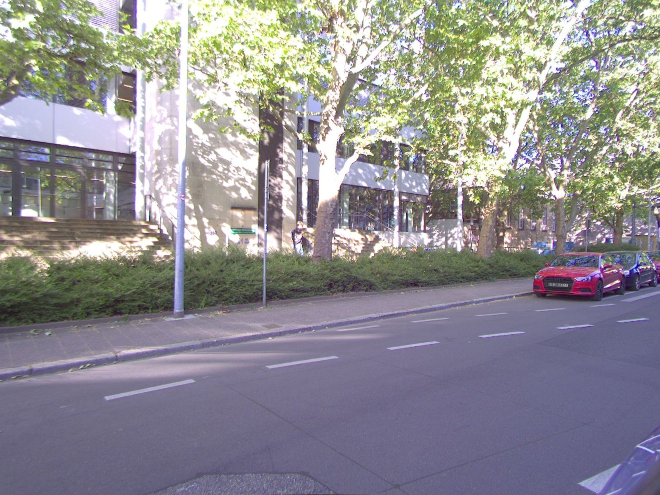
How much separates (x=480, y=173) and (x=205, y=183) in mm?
10787

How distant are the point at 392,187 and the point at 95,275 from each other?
26256 millimetres

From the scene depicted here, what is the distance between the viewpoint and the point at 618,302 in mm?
11422

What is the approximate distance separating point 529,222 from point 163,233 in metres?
49.3

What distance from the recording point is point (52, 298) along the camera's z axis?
276 inches

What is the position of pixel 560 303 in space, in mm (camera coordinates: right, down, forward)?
(6200, 1449, 11186)

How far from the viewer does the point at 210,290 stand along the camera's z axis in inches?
352

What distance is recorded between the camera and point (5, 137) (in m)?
16.5

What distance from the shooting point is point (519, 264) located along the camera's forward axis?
18663mm

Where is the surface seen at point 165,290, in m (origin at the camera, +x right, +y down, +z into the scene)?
(-3.39, 0.84, 8.33)

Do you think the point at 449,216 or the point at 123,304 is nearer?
the point at 123,304

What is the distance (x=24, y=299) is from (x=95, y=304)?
1033mm

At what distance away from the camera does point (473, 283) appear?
15.1 m

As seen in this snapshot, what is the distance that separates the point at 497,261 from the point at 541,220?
45.0 m

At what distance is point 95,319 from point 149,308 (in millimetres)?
971

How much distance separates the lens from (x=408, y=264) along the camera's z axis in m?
13.6

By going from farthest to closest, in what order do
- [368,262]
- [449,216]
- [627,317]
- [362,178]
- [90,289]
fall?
[449,216]
[362,178]
[368,262]
[627,317]
[90,289]

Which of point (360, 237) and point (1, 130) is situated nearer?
point (1, 130)

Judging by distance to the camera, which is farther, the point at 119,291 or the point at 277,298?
the point at 277,298

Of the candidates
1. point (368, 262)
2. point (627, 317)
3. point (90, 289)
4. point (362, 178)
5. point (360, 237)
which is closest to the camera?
point (90, 289)

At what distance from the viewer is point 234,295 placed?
8994 mm

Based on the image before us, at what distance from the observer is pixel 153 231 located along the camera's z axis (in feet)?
50.8

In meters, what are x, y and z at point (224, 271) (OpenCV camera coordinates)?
(-2.48, 0.53, 9.56)
